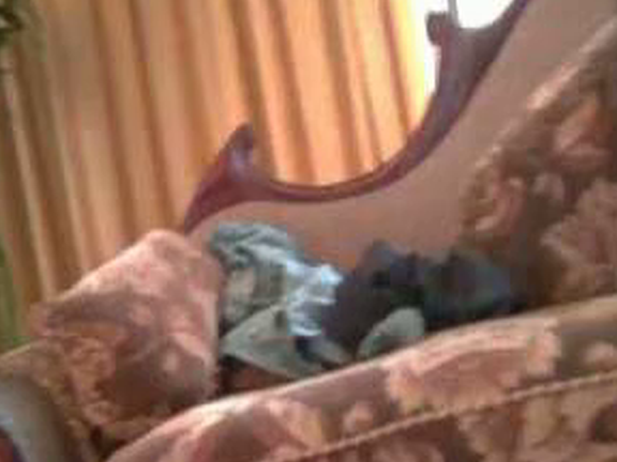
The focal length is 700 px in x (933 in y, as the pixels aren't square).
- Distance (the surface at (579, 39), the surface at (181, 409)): 1.21 m
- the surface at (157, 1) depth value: 2.73 m
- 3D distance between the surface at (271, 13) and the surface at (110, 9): 0.66 m
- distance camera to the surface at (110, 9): 2.77 m
